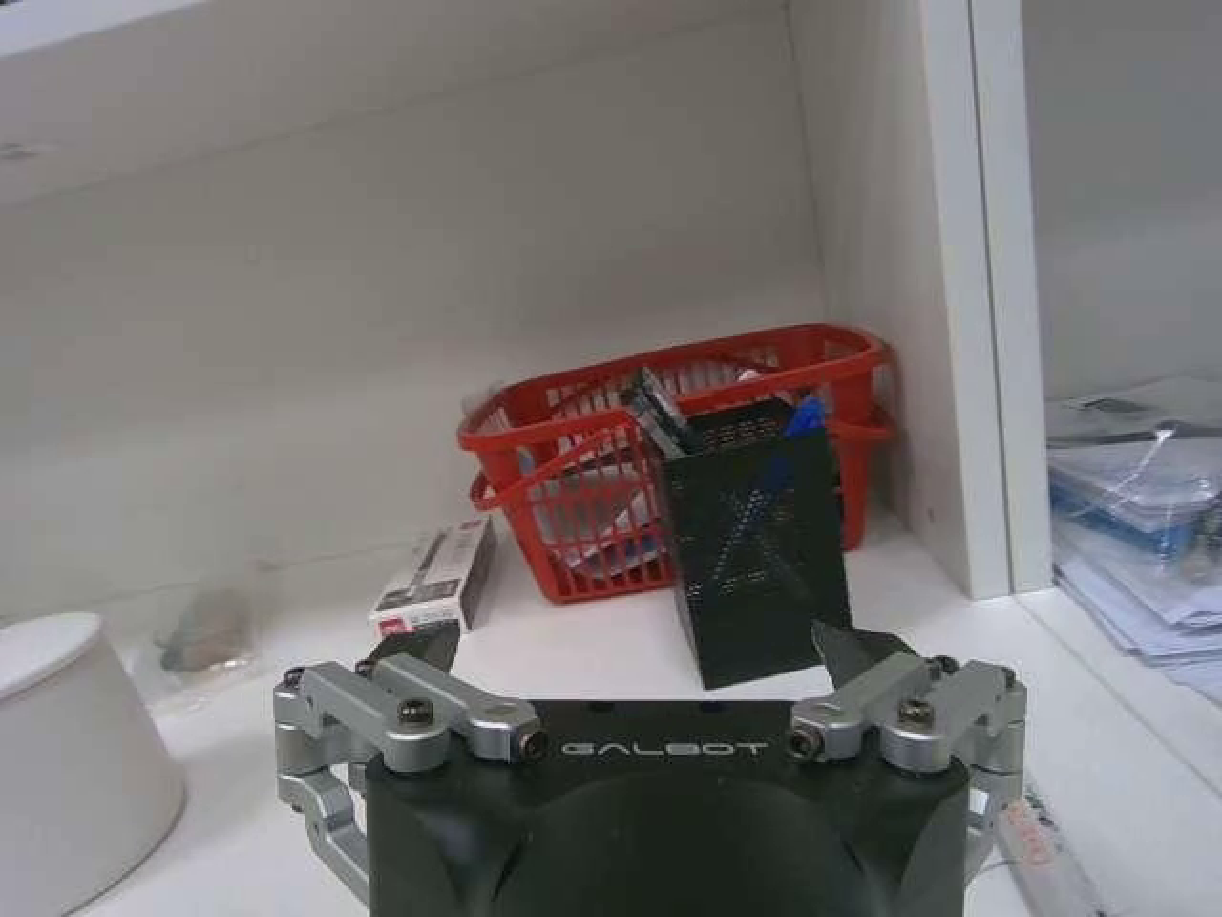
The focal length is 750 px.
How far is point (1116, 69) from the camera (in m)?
0.497
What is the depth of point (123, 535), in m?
0.638
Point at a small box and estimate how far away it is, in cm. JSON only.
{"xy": [434, 587], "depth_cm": 46.3}
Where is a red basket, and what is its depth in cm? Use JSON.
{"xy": [566, 463], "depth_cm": 39.7}
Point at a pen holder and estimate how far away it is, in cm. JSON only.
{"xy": [753, 514], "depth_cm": 31.6}
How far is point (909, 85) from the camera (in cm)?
31.3
